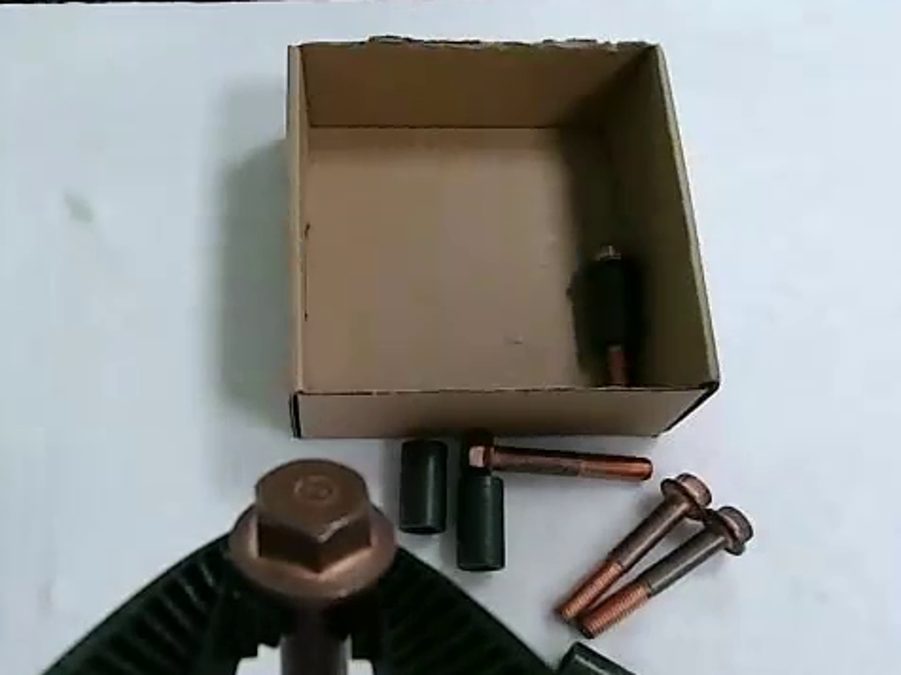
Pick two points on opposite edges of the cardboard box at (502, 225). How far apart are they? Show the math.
Physical span ~ 16.4 cm
Opposite edges: (501, 41), (504, 433)
Apparent span = sqrt((504 - 501)**2 + (433 - 41)**2) = 392 px
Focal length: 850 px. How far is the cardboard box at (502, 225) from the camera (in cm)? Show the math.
Distance = focal length * physical span / apparent span = 850 * 16.4 / 392 = 35.6 cm
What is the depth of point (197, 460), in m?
0.345
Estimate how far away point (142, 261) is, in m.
0.379
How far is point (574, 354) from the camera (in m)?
0.362
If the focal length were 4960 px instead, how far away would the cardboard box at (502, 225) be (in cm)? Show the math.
Distance = focal length * physical span / apparent span = 4960 * 16.4 / 392 = 207.5 cm
